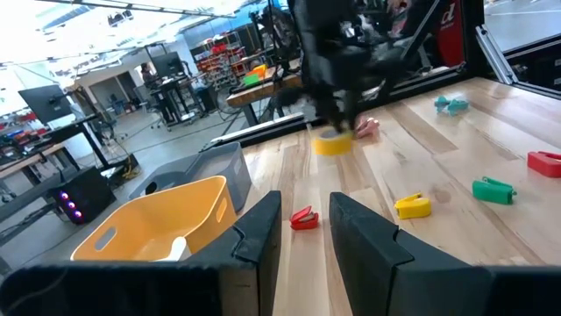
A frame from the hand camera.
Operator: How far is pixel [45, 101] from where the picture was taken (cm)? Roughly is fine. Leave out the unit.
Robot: 338
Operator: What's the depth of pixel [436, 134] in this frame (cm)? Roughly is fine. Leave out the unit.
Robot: 50
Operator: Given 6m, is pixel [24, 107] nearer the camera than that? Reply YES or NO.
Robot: YES
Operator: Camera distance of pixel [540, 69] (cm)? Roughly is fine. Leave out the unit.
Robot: 65
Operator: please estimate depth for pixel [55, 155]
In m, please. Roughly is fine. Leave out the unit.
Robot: 3.29
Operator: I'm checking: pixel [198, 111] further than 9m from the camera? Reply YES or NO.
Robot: NO
